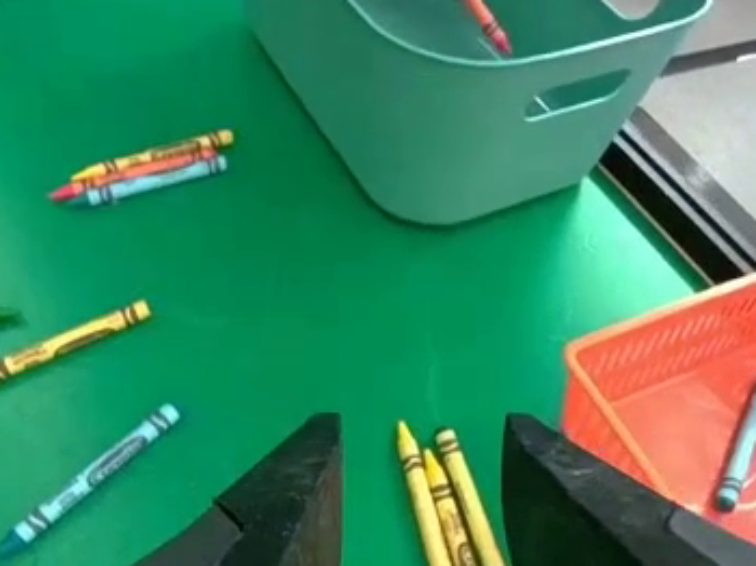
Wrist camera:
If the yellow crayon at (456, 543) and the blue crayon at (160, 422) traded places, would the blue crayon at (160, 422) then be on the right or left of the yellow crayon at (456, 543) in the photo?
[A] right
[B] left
A
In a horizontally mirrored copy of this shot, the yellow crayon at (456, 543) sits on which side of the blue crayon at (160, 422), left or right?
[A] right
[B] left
B
